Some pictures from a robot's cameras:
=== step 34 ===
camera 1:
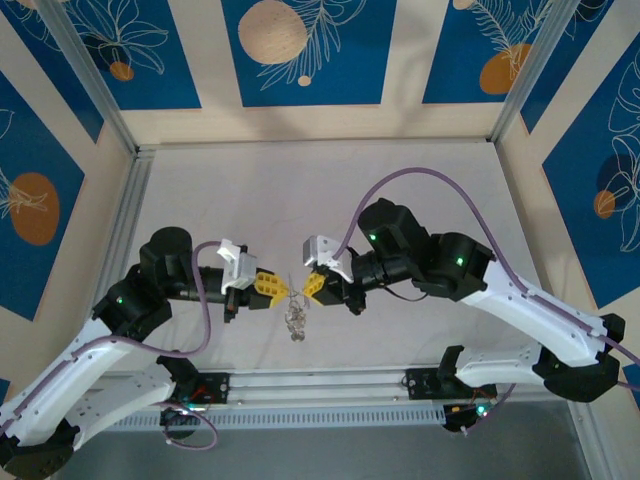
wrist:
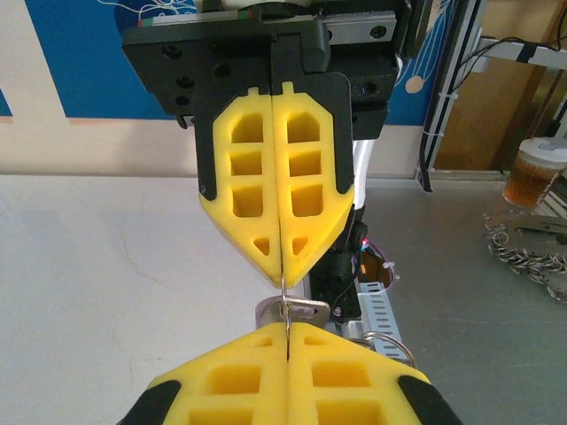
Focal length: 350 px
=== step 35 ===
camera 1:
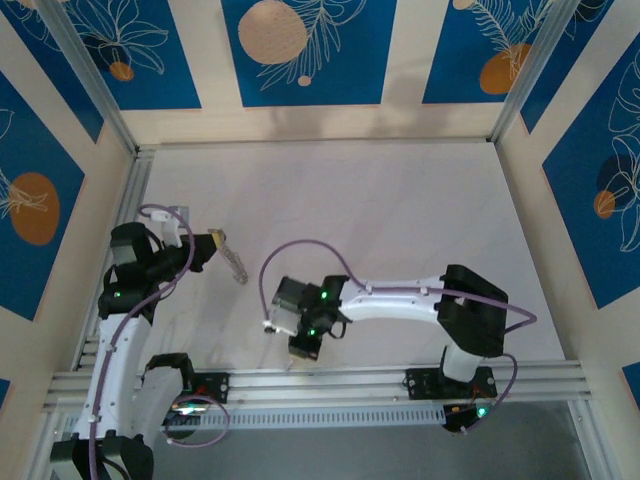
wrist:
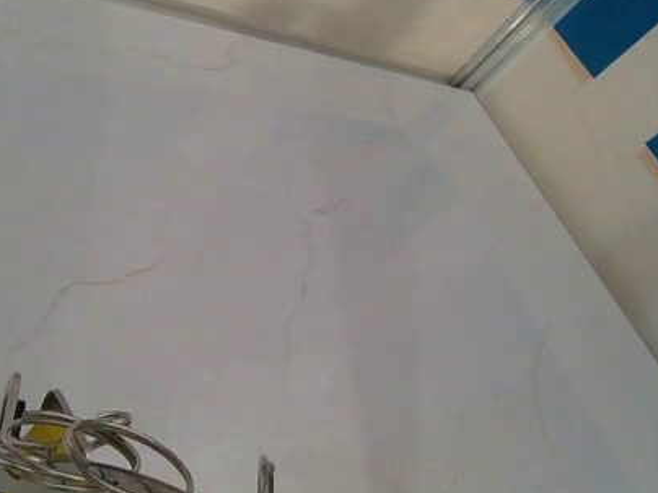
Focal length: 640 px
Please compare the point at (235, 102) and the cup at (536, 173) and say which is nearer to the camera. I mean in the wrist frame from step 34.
The point at (235, 102)
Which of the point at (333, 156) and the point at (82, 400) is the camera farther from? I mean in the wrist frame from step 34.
The point at (82, 400)
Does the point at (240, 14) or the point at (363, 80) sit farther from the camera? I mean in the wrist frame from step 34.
The point at (363, 80)
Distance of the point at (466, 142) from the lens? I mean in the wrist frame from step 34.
1005mm
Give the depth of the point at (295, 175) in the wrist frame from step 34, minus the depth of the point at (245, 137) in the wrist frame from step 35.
-447mm
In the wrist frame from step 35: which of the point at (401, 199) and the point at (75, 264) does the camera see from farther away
The point at (401, 199)
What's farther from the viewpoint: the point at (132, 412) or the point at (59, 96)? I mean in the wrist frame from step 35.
The point at (59, 96)
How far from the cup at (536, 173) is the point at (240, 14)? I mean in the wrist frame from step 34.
760mm
